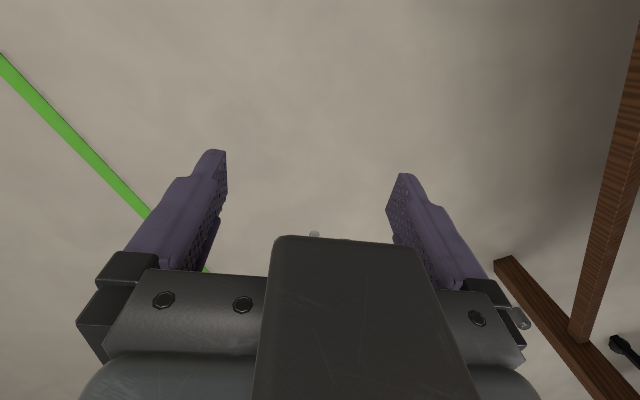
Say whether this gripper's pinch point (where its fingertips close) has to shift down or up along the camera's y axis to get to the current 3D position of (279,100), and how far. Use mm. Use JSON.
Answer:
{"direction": "up", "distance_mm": 300}

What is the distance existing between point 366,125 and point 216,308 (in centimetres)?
91.7

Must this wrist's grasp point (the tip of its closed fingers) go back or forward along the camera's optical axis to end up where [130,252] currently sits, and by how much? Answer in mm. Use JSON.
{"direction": "back", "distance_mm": 76}

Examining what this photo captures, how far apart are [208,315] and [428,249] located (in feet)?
0.278

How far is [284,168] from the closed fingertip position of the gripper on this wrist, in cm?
84.3

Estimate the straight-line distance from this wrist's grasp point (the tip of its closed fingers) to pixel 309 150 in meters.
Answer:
0.813

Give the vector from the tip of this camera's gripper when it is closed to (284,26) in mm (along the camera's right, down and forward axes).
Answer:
(-92, -463, 590)

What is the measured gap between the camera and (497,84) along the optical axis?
87.8 cm

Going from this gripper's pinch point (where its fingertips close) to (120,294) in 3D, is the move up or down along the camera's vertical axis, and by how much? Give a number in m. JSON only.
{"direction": "down", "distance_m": 0.035}

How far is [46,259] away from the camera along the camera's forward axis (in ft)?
3.714

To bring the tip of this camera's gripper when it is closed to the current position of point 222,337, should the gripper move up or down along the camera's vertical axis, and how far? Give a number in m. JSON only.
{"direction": "down", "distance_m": 0.039}

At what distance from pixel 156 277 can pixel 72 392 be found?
2573 mm

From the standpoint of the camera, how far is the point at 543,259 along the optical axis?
1.374 metres

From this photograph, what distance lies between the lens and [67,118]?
32.90 inches

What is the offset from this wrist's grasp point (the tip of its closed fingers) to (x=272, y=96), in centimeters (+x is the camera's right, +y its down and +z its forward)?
(-14.2, -30.9, 68.8)

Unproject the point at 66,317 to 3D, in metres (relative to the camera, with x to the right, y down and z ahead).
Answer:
(-1.240, 0.575, 1.342)

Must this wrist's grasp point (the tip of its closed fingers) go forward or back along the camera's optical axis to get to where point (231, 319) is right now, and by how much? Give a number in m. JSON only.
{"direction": "back", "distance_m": 0.096}

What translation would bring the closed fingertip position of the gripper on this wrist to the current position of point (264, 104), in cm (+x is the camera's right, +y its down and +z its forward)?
(-16.9, -28.8, 69.9)

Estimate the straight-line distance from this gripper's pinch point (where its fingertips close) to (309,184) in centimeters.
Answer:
87.4

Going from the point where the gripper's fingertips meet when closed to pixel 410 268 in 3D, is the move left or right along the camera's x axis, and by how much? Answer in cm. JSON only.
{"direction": "right", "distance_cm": 2.2}
